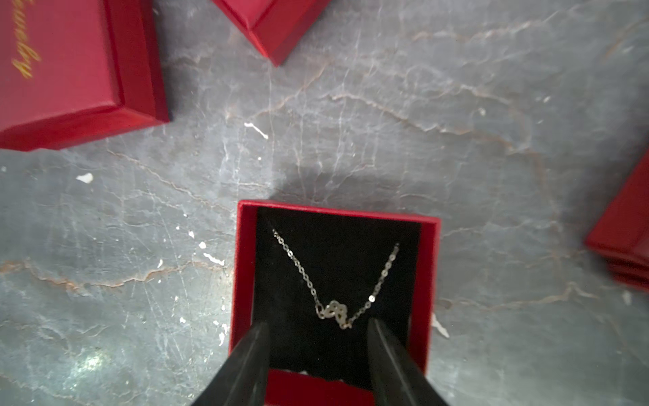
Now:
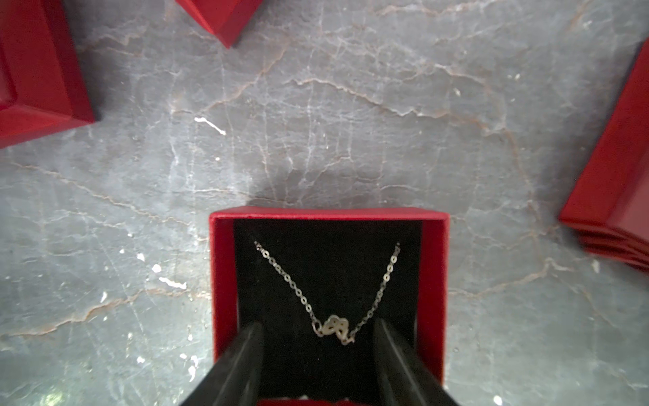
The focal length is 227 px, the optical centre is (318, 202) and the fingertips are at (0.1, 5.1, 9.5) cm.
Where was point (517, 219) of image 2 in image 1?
[538, 238]
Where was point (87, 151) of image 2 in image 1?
[160, 144]
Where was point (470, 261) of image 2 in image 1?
[484, 274]
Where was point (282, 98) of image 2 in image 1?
[317, 110]
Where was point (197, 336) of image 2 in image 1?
[229, 307]
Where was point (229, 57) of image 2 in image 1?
[276, 74]
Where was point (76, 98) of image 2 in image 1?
[158, 103]
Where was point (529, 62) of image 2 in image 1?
[560, 85]
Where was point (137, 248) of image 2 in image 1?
[189, 226]
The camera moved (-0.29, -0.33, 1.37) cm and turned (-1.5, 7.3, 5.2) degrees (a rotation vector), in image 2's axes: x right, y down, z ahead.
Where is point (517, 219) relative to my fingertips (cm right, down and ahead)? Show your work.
Match in image 1: (538, 238)
Lens distortion: small
Corrected for the turn = (538, 238) rotated by (1.5, -7.3, -5.2) degrees = (489, 212)
Disparity in x = 489 - 517 = -28 px
Pixels from centre = 489 - 318 = 171 px
Depth = (focal length · move right - pixels from centre · move ahead) / disparity = (227 · (-0.29) - 171 · 1.37) / (-28) = (-65.83 - 234.27) / (-28) = -300.1 / (-28) = 10.7 cm
Right of the camera = (x - centre x) · depth / focal length = (517 - 318) · 10.7 / 227 = 9.4 cm
Down from the camera = (y - centre y) · depth / focal length = (219 - 202) · 10.7 / 227 = 0.8 cm
Offset = (right, down, depth) - fingertips = (9.4, 0.8, 10.7) - (0.1, 5.1, 9.5) = (9.3, -4.3, 1.2) cm
Between the fingers? no
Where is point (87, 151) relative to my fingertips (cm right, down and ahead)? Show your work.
Match in image 1: (160, 144)
Lens distortion: small, but non-square pixels can throw off triangulation
Depth by eye ≈ 10.8 cm
Right of the camera = (x - centre x) · depth / focal length = (87 - 318) · 10.8 / 227 = -11.0 cm
Down from the camera = (y - centre y) · depth / focal length = (151 - 202) · 10.8 / 227 = -2.4 cm
Offset = (right, down, depth) - fingertips = (-11.0, -2.4, 10.8) - (0.1, 5.1, 9.5) = (-11.1, -7.5, 1.3) cm
Between the fingers? no
